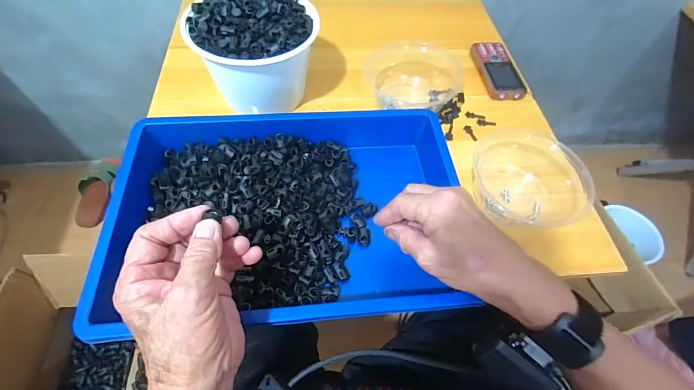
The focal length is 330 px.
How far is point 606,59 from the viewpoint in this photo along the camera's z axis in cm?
90.6

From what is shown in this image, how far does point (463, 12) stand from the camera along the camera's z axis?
656 mm

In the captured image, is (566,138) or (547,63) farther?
(566,138)

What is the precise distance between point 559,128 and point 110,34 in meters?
1.26

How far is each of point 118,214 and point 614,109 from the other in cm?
130.9

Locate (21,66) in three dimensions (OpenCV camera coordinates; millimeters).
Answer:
(-719, -284, 740)

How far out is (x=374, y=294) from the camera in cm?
36.3

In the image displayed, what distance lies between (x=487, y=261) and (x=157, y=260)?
9.74 inches

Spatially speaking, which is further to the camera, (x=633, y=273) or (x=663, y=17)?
(x=663, y=17)

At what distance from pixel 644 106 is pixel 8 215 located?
1.91 meters

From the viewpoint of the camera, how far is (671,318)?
652 mm

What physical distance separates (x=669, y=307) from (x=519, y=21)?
0.67m

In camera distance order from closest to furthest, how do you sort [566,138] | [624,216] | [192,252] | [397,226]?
[192,252]
[397,226]
[624,216]
[566,138]

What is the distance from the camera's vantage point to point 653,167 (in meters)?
1.03

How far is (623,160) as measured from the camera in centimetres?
116.8

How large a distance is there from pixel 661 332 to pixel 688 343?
6.1 centimetres

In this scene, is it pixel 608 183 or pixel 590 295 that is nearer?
pixel 590 295

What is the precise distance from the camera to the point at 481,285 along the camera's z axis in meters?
0.26

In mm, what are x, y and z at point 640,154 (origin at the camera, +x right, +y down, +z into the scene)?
(1020, -141, 1166)

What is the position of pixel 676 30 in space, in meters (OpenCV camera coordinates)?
(0.818, -0.409, 0.831)

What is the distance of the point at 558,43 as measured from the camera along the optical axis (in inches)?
33.59

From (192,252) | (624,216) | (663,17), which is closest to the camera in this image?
(192,252)

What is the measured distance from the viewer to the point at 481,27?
64.6 centimetres
